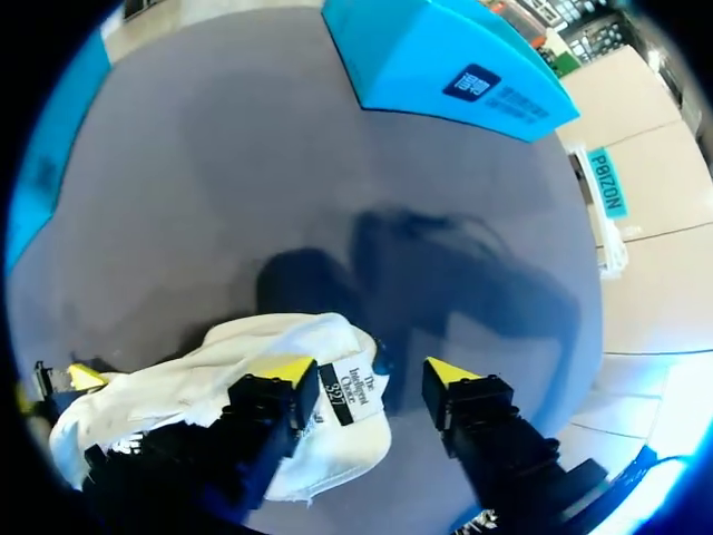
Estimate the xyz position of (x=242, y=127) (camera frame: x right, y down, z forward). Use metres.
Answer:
(-0.116, -0.131, 0.156)

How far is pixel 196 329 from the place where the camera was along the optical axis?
0.134 m

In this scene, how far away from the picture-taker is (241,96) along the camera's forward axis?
155mm

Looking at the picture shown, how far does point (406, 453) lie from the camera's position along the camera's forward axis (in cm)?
18.3

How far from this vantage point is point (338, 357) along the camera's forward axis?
12.1 centimetres

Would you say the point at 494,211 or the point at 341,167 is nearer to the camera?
the point at 341,167

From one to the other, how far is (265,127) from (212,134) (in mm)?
52

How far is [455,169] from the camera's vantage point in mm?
236

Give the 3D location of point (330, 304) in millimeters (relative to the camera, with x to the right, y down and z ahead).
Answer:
(-32, 23, 174)

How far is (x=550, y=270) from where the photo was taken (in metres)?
0.301

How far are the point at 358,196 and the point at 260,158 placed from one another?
0.299ft

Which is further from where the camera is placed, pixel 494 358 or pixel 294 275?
pixel 494 358

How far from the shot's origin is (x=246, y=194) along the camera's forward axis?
157 mm

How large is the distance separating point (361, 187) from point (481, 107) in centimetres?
20.4

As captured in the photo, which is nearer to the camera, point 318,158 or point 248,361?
point 248,361

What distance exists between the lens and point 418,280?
20.3 centimetres

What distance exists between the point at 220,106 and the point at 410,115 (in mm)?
207
